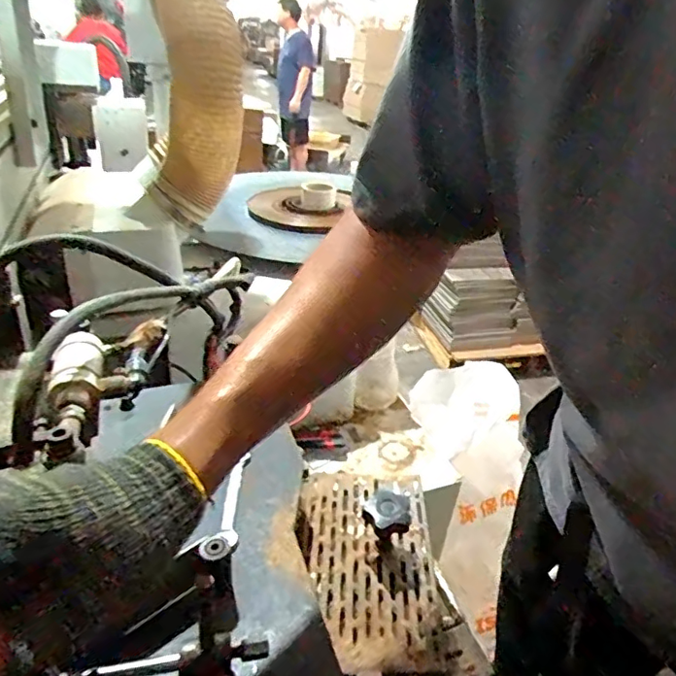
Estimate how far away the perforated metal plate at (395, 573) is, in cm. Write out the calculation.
Edge pixels: (343, 472), (409, 674)
Physical span ≈ 21.2 cm
Apparent span = √((409 − 343)² + (674 − 472)²) = 213 px
Focal length ≈ 550 px
Depth = focal length × physical span ÷ apparent span = 550 × 21.2 ÷ 213 = 54.7 cm
